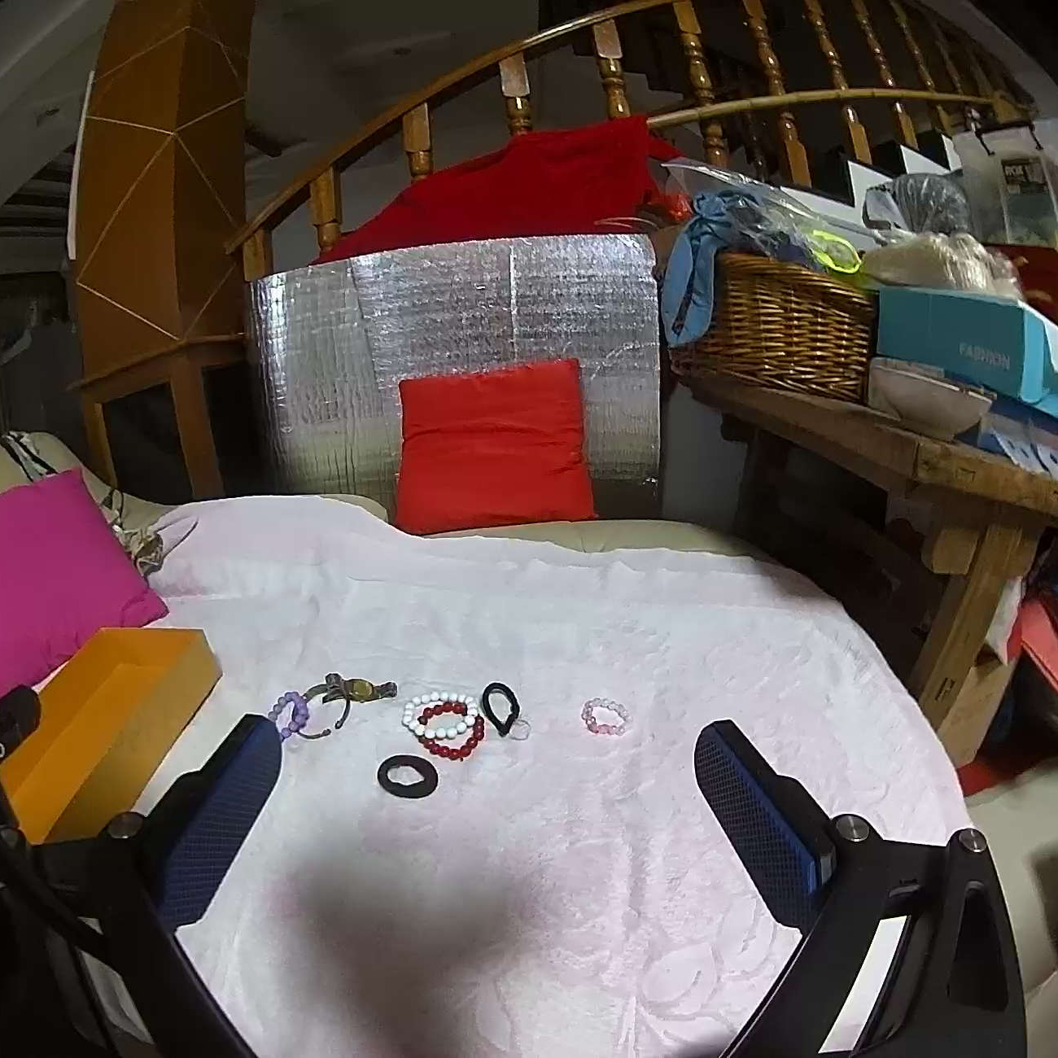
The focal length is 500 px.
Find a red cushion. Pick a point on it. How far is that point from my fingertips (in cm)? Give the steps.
Where the fingertips would meet: at (488, 712), depth ≈ 12.9 cm
Red cushion: at (496, 442), depth ≈ 101.7 cm
Ahead = object depth - fingertip depth = 101.7 - 12.9 = 88.8 cm
Right of the fingertips ≈ 2.4 cm
Down from the fingertips ≈ -31.1 cm
Straight-line distance = √(ahead² + right² + down²) = √(88.8² + 2.4² + (-31.1)²) = 94.1 cm
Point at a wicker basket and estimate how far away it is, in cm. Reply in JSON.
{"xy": [794, 328], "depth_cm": 59.1}
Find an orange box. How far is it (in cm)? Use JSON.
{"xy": [125, 696], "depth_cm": 48.5}
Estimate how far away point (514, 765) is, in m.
0.386
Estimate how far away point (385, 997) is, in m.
0.216
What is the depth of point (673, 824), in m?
0.315
